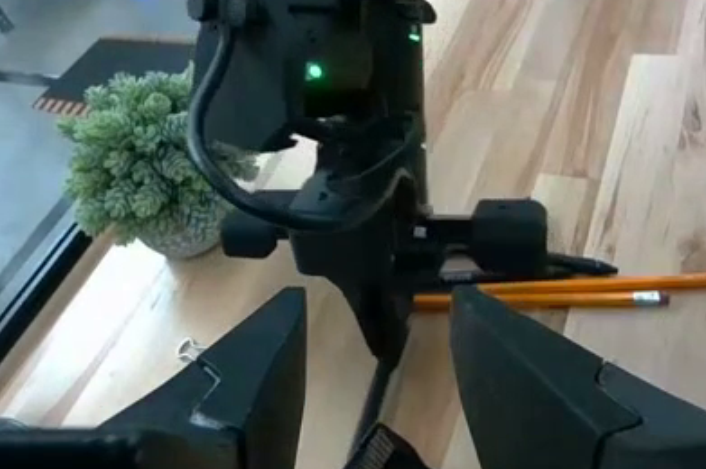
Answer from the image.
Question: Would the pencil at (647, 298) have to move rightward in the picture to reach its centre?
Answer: no

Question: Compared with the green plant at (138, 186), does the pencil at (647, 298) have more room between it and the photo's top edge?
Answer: yes

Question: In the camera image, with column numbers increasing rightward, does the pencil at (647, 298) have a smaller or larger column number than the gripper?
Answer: larger

